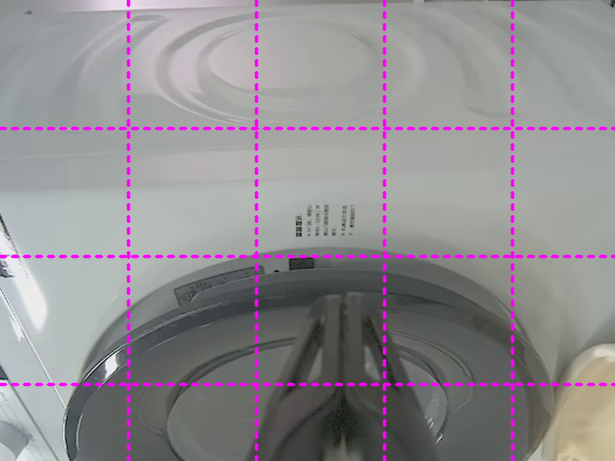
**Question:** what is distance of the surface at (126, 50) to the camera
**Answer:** 0.61 meters

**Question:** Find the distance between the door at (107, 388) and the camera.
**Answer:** 0.48 meters

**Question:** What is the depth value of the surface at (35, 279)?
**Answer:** 0.45 meters

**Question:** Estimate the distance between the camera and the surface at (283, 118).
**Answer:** 0.48 meters

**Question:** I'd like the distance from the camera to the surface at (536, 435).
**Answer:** 0.53 meters

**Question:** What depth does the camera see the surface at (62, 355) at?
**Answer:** 0.51 meters

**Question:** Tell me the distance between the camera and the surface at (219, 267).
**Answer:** 0.45 meters

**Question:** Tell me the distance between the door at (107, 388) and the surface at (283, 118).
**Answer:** 0.28 meters

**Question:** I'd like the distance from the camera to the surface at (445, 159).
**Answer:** 0.42 meters

